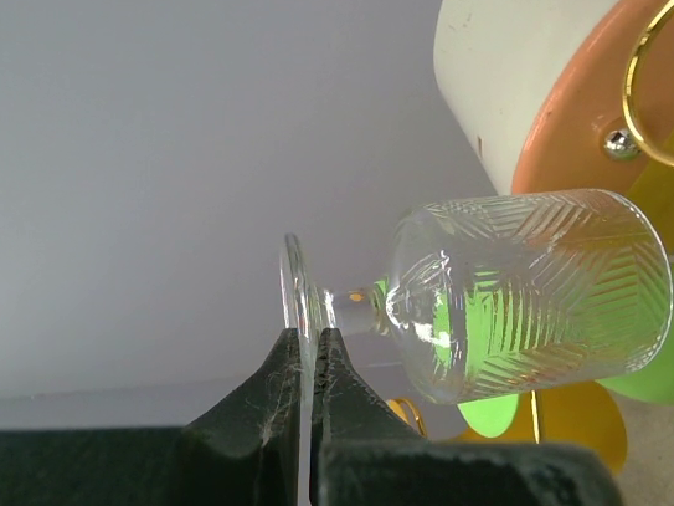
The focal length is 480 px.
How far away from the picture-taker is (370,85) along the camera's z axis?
506mm

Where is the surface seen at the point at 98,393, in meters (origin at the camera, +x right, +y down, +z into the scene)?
(-0.358, 0.211, 0.722)

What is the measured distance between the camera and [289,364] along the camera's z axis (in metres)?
0.108

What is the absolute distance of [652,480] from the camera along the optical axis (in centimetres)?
49.6

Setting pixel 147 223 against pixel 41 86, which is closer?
pixel 41 86

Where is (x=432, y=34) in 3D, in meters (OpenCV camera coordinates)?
(0.096, -0.220, 0.484)

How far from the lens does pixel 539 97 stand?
24.8 centimetres

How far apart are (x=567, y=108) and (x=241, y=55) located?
32.9 cm

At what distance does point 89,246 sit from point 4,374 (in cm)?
27.6

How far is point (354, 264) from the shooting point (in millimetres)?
655

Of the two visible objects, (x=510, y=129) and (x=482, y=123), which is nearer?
(x=510, y=129)

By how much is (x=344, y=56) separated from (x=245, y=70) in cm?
10.0

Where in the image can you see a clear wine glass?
(520, 294)

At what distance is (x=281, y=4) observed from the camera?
443mm

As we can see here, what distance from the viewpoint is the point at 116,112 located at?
481 mm

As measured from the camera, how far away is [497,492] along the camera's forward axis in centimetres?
3.1

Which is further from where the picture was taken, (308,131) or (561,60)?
(308,131)

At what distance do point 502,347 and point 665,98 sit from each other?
189 millimetres
